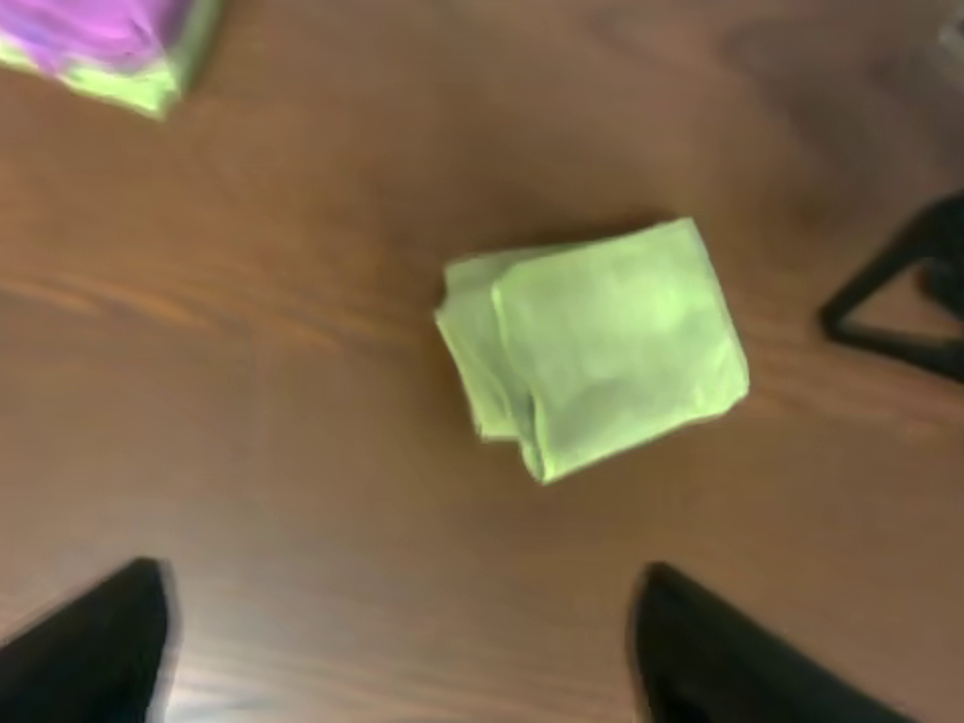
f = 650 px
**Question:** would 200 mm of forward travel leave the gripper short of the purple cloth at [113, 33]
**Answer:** yes

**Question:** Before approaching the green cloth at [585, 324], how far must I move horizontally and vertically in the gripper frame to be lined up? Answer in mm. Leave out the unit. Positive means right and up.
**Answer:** 103, -63

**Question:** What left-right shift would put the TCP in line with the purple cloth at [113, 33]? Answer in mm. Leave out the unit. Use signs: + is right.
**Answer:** -139

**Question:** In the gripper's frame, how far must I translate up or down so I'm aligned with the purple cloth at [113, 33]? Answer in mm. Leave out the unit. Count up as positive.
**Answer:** 78

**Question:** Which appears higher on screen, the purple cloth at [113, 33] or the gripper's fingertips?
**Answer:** the purple cloth at [113, 33]

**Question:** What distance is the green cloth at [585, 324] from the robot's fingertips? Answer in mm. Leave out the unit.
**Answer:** 281

